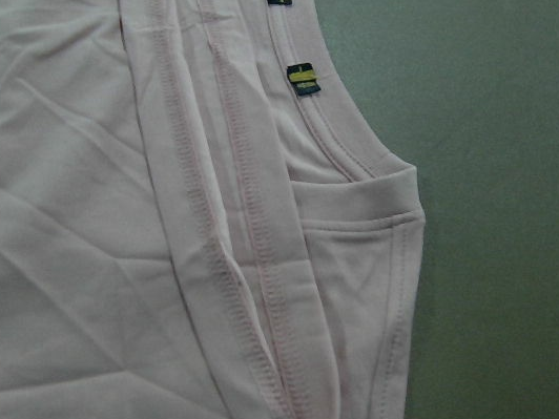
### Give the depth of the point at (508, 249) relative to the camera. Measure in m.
It's roughly 0.192 meters from the lens.

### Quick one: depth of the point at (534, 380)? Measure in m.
It's about 0.172 meters away.

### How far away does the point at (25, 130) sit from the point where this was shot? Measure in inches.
That's 8.0 inches.

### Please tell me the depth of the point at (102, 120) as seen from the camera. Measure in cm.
The camera is 20.7 centimeters from the point at (102, 120).

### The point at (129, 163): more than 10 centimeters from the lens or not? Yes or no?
Yes

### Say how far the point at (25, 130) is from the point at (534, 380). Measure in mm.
Approximately 220 millimeters.

